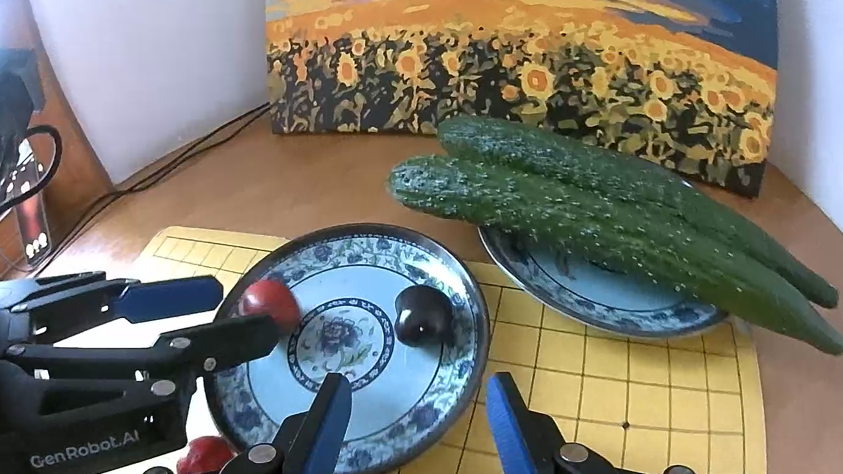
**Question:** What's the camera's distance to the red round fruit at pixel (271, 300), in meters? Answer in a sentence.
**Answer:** The z-distance from the camera to the red round fruit at pixel (271, 300) is 0.176m.

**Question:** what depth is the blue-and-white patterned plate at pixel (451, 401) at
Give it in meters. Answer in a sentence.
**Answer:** The z-distance from the camera to the blue-and-white patterned plate at pixel (451, 401) is 0.151m.

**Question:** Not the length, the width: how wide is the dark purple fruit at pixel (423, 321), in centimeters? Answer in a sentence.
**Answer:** From the image, the width of the dark purple fruit at pixel (423, 321) is estimated at 2.5cm.

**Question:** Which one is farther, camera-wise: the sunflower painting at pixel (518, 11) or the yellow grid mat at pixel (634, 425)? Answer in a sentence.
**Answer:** From the camera's viewpoint, the farther of the sunflower painting at pixel (518, 11) and the yellow grid mat at pixel (634, 425) is the sunflower painting.

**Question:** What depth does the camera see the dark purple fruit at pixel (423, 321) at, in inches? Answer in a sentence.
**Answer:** The distance between the lens and the dark purple fruit at pixel (423, 321) is 6.4in.

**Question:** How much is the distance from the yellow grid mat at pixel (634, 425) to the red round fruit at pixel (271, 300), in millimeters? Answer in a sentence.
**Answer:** A straight line from the yellow grid mat at pixel (634, 425) to the red round fruit at pixel (271, 300) would be 183mm long.

